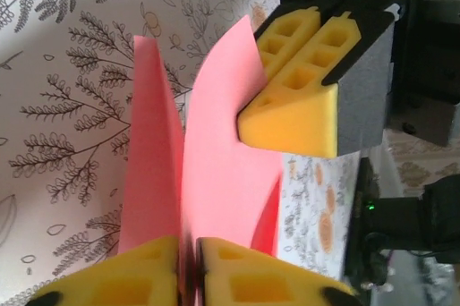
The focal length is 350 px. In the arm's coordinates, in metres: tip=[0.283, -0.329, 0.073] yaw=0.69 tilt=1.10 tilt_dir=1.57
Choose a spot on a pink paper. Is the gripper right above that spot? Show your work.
Pink paper: at (150, 207)
Spot straight below the gripper: (191, 252)
Gap right in the picture ≈ 0.026 m (as if seen from straight overhead; perspective puts the point's pixel left of the landing spot)
Gap up in the picture ≈ 0.015 m
Picture right, in the arm's axes = (cos(yaw), sin(yaw)) = (cos(0.69), sin(0.69)) = (0.771, 0.637)
Picture up, in the arm's axes = (-sin(yaw), cos(yaw)) = (-0.637, 0.771)
Move = gap right × picture right + gap up × picture up = 0.026 × (0.771, 0.637) + 0.015 × (-0.637, 0.771) = (0.010, 0.028) m
New position = tip + move = (0.283, -0.329) + (0.010, 0.028) = (0.293, -0.301) m
Length of the move = √(0.010² + 0.028²) = 0.030 m
Lined up (within 0.02 m)? 0.030 ≥ 0.02, so no
